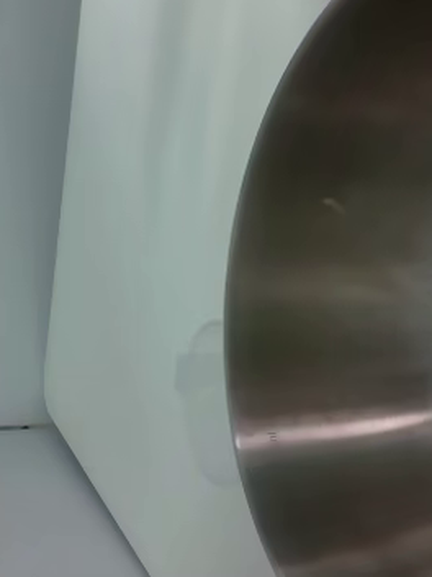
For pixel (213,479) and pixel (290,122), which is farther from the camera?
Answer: Pixel (213,479).
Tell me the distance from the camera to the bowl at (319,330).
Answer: Roughly 39.8 centimeters.
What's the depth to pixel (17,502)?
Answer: Roughly 76.4 centimeters.
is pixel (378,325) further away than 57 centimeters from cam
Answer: No.
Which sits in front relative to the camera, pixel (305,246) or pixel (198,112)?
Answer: Pixel (305,246).
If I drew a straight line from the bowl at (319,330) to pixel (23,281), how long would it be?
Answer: Roughly 53.0 centimeters.
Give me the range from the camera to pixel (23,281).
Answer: Roughly 88.3 centimeters.
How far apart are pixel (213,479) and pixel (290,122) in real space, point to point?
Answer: Roughly 28.6 centimeters.
